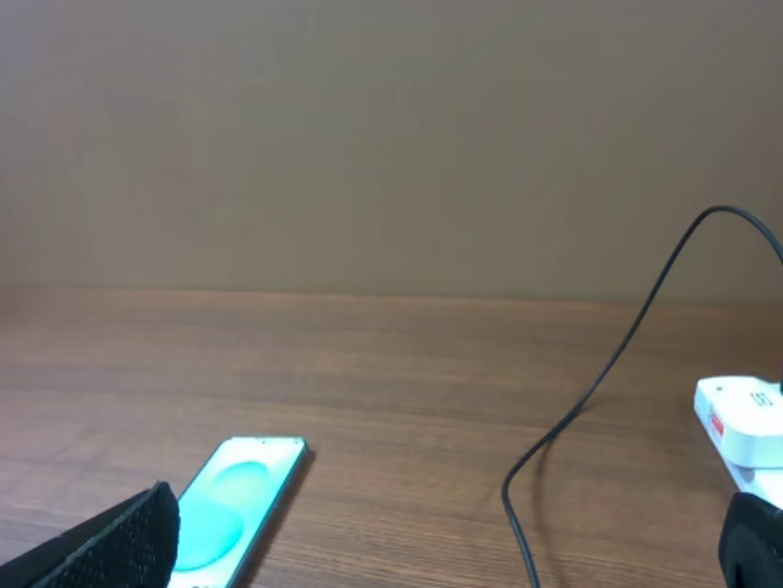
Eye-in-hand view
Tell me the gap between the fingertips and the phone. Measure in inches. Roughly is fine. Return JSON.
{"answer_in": 13}
